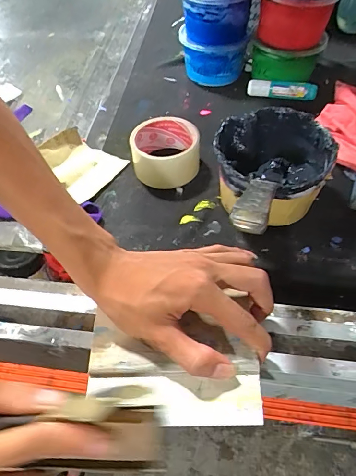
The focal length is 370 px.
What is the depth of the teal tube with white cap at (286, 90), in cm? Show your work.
Endpoints: (246, 88), (317, 92)
Real span ≈ 11.5 cm
Span in pixels = √((317 - 246)² + (92 - 88)²) = 71 px
Distance = focal length × real span / span in pixels = 370 × 11.5 / 71 = 59.9 cm
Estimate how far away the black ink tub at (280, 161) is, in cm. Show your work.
Endpoints: (212, 147), (337, 147)
Real span ≈ 14.9 cm
Span in pixels = 337 - 212 = 125 px
Distance = focal length × real span / span in pixels = 370 × 14.9 / 125 = 44.1 cm
